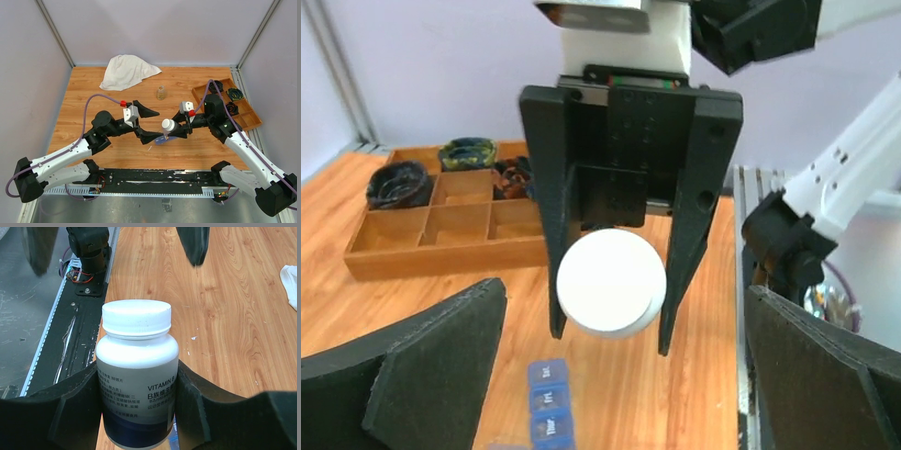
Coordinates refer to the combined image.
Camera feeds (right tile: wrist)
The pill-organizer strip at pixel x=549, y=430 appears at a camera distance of 39 centimeters.
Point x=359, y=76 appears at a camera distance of 82 centimeters.
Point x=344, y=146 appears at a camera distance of 85 centimeters.
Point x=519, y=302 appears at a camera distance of 54 centimeters.
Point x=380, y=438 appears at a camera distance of 8 centimeters.
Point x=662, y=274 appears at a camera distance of 19 centimeters.
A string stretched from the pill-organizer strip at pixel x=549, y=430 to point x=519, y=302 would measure 18 centimeters.
